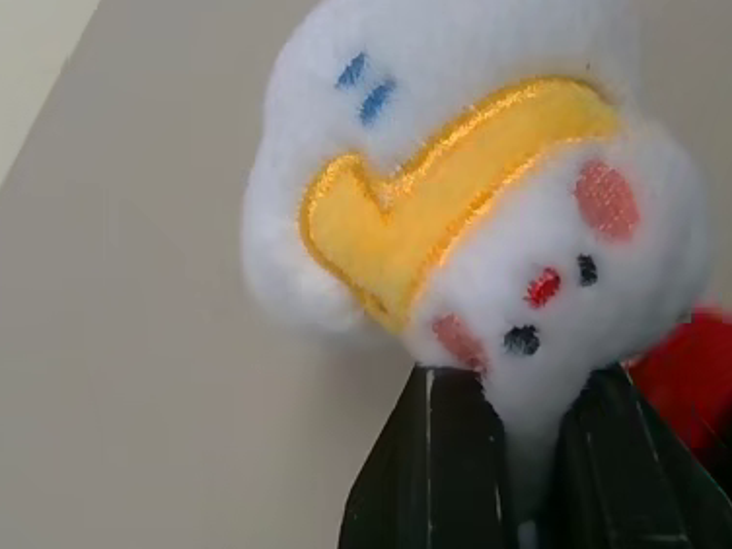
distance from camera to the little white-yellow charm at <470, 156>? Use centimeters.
Relative to the camera, the little white-yellow charm at <470, 156> sits at a depth of 7.8 cm.
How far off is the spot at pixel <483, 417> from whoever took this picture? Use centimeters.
The spot at pixel <483, 417> is at a depth of 7.0 cm.
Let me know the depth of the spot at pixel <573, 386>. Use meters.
The spot at pixel <573, 386> has a depth from the camera of 0.073 m.
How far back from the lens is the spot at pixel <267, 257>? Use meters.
The distance between the lens and the spot at pixel <267, 257> is 0.095 m.
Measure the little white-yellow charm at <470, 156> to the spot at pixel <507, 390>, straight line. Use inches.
The distance of the little white-yellow charm at <470, 156> from the spot at pixel <507, 390> is about 0.9 in.
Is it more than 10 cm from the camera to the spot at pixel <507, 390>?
No
